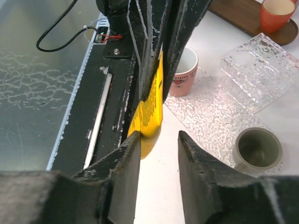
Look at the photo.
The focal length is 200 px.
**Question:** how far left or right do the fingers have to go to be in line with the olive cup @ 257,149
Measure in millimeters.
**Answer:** Right by 160mm.

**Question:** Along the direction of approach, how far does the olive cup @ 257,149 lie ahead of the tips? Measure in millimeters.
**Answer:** Approx. 79mm.

